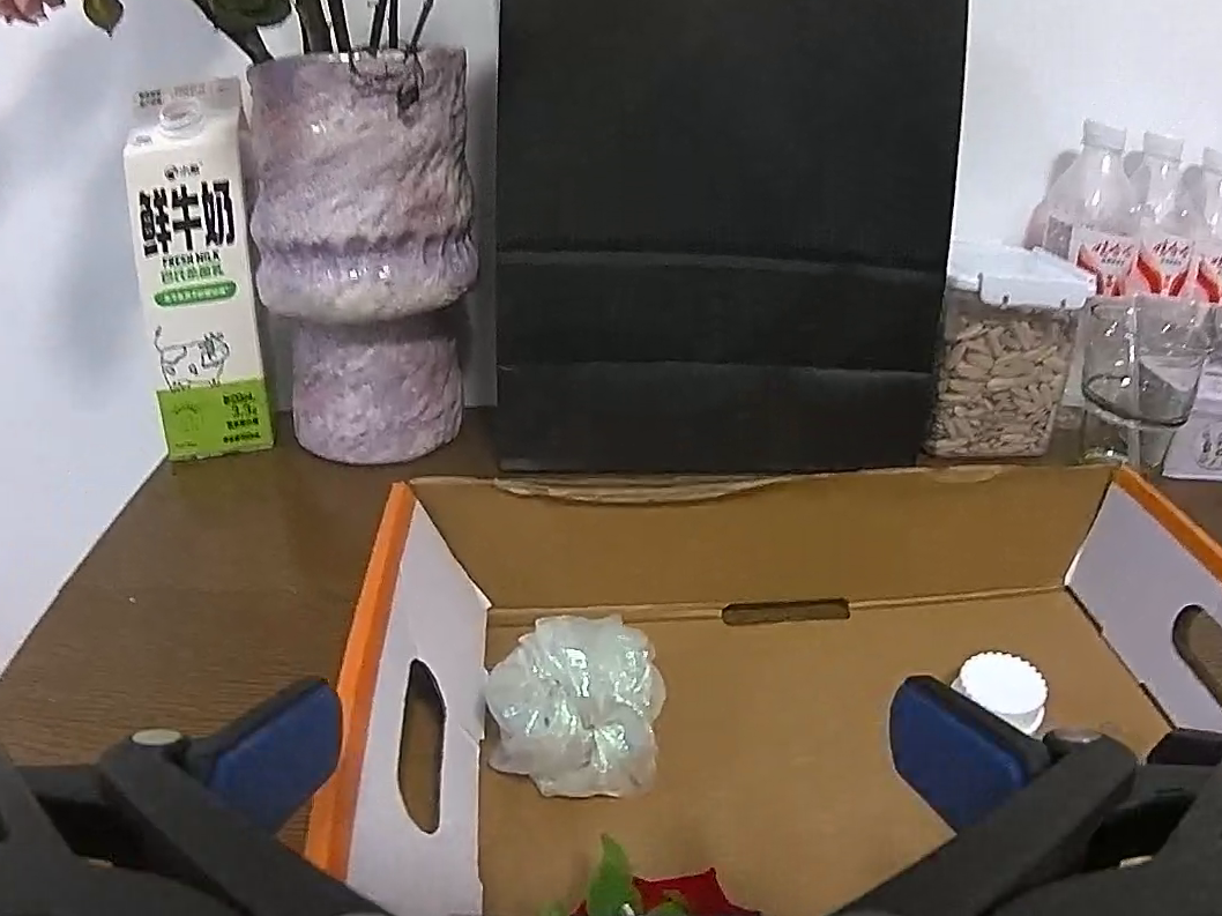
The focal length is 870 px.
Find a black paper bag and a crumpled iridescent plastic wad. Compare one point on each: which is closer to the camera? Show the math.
Black paper bag: pixel (724, 185), depth ≈ 44.3 cm
Crumpled iridescent plastic wad: pixel (576, 707), depth ≈ 26.7 cm
Comparison: 26.7 < 44.3
Closer to the camera: crumpled iridescent plastic wad
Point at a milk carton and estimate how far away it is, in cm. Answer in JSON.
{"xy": [201, 277], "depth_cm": 46.2}
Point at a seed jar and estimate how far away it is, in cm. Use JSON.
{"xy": [1001, 358], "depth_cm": 49.4}
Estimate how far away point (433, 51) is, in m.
0.413
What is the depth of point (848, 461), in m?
0.511
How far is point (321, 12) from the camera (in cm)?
37.5
